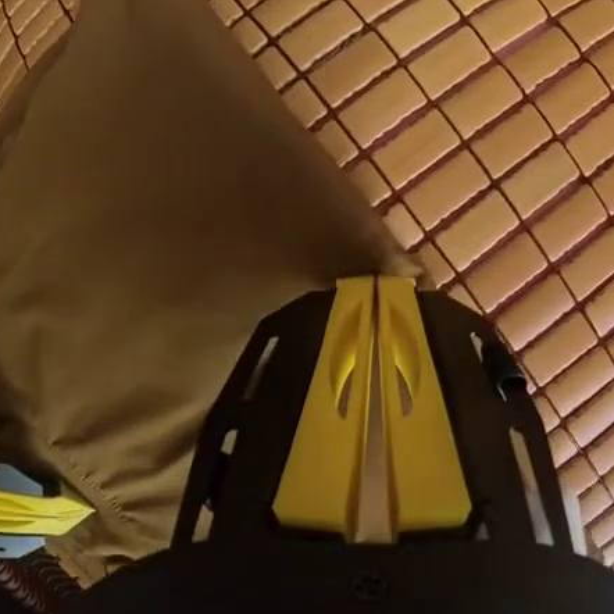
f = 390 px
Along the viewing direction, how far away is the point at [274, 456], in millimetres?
Depth: 71 mm.
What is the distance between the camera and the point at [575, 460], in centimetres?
Looks like 14.9 cm.
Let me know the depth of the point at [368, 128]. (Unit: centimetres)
It's 14.9 cm away.
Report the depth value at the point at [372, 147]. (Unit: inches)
Maybe 5.9 in.
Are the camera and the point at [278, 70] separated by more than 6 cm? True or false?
true
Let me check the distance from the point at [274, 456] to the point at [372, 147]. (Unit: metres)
Roughly 0.127 m.
